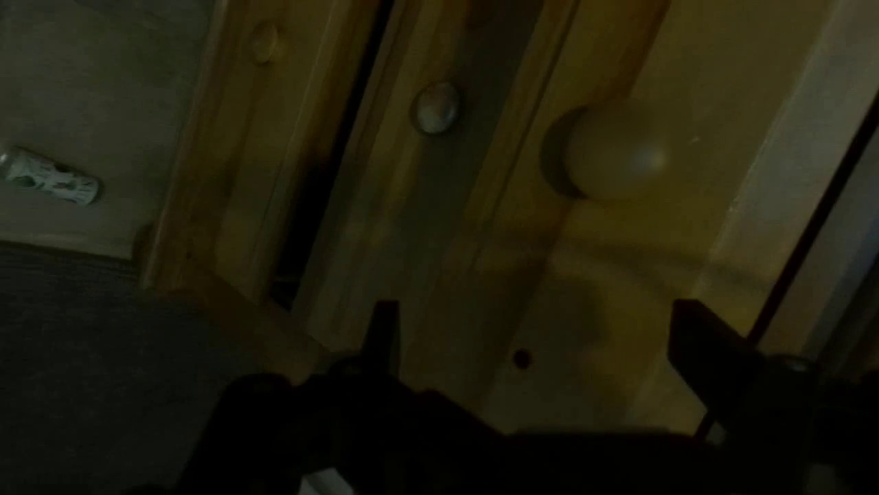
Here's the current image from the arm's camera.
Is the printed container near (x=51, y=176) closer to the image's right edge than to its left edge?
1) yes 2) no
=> 2
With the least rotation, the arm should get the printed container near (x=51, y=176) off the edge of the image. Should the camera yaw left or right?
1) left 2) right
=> 2
